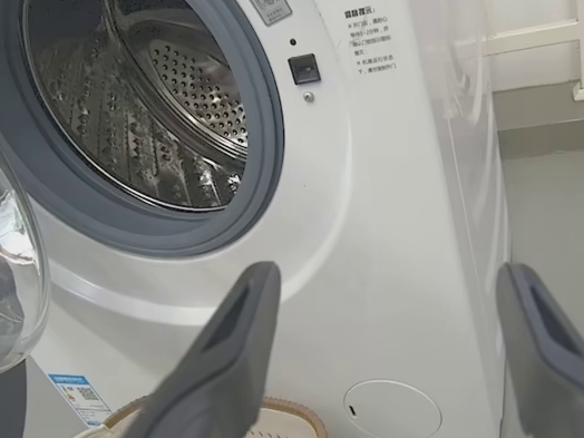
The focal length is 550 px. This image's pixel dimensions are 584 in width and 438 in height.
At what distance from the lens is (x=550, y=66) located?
3.647 ft

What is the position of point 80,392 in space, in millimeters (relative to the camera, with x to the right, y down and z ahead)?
(-270, 224, 755)

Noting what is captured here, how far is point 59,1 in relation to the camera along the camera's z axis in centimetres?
62.9

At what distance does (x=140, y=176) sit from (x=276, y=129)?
0.269 metres

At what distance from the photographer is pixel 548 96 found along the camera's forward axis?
1117 millimetres

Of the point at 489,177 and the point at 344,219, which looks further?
the point at 489,177

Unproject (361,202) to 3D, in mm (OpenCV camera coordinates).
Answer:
(55, -13, 433)

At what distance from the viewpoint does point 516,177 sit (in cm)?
105.0

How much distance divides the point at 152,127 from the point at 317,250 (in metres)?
0.358

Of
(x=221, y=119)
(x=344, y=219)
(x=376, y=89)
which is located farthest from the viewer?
(x=221, y=119)

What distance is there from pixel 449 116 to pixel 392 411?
321mm

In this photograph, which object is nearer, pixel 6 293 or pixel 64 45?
pixel 6 293

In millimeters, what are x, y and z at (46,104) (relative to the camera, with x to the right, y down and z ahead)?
(-252, -119, 594)

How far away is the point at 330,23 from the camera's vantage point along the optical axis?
0.362m

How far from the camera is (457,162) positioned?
1.367 ft

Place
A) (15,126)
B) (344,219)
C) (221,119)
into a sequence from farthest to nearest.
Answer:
(221,119), (15,126), (344,219)

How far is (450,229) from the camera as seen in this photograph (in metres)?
0.417

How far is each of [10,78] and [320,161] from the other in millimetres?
324

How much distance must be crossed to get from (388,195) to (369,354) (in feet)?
0.605

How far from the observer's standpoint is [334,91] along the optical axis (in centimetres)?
40.6

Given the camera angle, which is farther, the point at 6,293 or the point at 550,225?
the point at 550,225

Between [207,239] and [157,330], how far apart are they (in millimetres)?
136

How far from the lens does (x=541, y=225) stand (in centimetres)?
89.2
